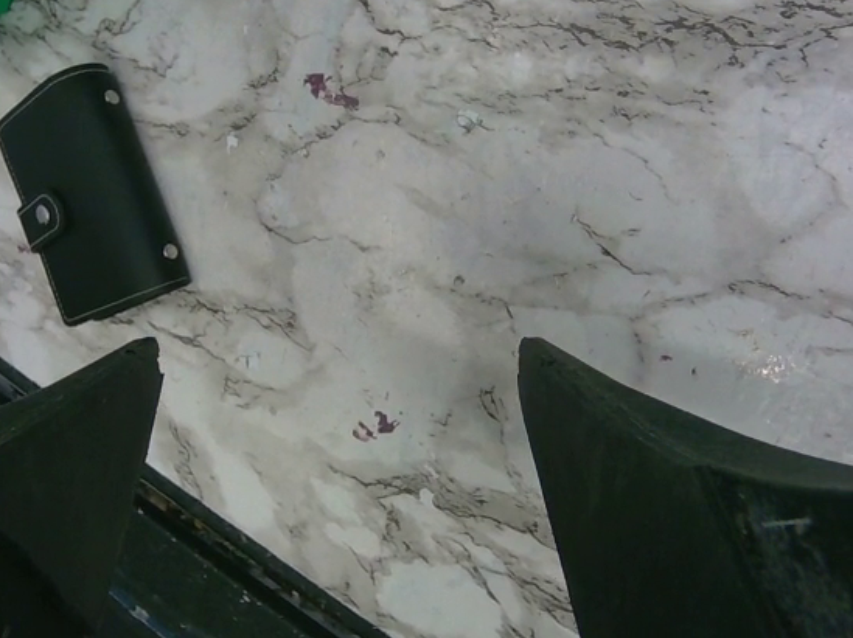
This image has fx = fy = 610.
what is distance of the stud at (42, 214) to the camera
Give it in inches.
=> Roughly 10.9 inches.
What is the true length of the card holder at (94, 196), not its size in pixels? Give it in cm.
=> I'd say 10.5 centimeters.
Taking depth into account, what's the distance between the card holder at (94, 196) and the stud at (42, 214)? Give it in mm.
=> Looks like 30 millimeters.
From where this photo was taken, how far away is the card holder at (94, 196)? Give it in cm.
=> Maybe 26.7 centimeters.
